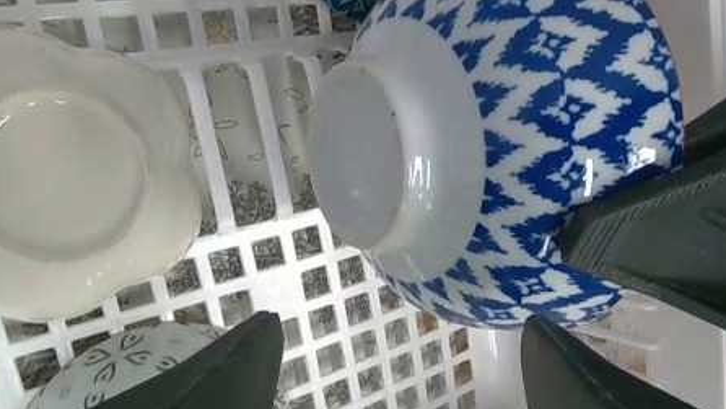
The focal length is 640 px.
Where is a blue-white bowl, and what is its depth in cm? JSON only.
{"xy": [502, 95], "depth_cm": 14.0}
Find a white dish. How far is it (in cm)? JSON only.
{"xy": [43, 184], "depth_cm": 18.8}
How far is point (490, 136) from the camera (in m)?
0.142
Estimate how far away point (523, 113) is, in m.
0.139
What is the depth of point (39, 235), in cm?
18.9
